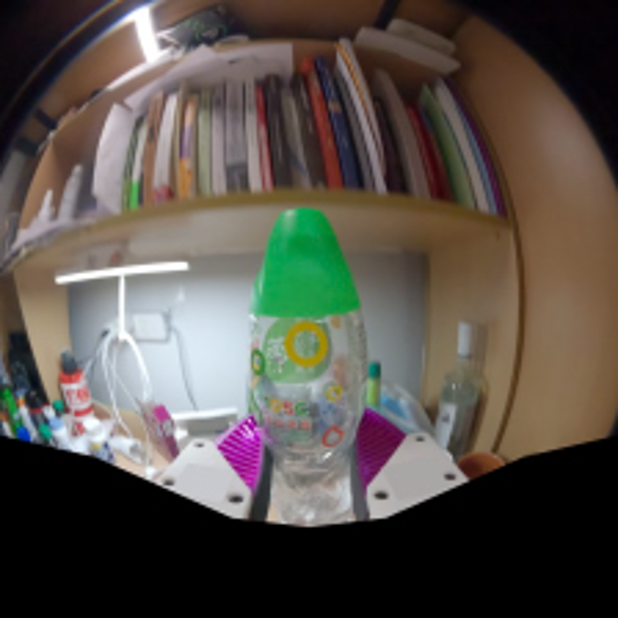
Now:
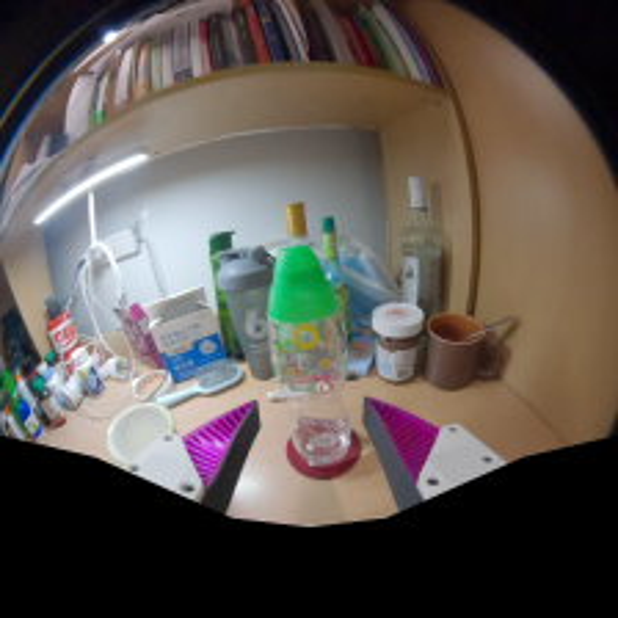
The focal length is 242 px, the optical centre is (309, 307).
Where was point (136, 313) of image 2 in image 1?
[161, 414]
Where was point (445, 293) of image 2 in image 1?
[475, 431]
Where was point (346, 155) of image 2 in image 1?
[392, 277]
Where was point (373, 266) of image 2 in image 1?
[412, 410]
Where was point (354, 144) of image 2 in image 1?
[401, 265]
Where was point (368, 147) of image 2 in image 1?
[414, 268]
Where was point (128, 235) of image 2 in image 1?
[158, 320]
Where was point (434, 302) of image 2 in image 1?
[463, 441]
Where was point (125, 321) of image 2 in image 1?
[147, 416]
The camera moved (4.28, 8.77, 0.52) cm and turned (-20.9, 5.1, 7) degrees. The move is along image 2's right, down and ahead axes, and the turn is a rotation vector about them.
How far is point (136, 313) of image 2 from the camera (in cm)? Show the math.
Same point in image 1: (161, 414)
Lens distortion: too large to triangulate
Depth by eye ~ 38.3 cm
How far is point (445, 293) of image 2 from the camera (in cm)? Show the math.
Same point in image 1: (475, 431)
Lens distortion: too large to triangulate
Depth by eye ~ 40.4 cm
